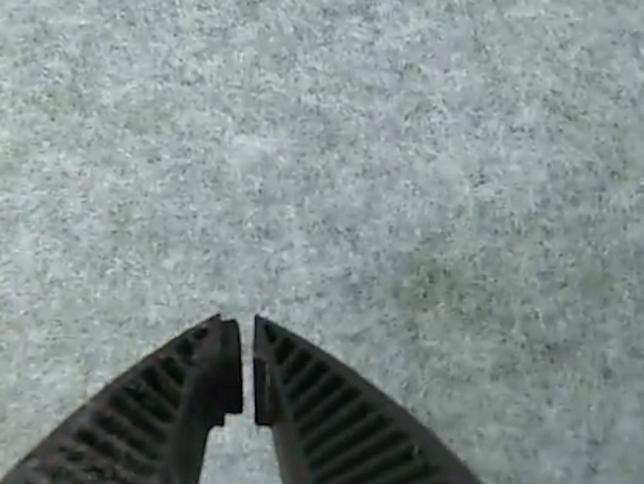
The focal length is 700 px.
Operator: How far away does the spot at pixel (x=484, y=455) sit from the point where this was shot?
Robot: 16 centimeters
Operator: I need to know which of the spot at pixel (x=440, y=246) and the spot at pixel (x=393, y=422) is farther from the camera.
Robot: the spot at pixel (x=440, y=246)
Operator: What's the depth to the spot at pixel (x=397, y=211)?
Robot: 17 centimeters
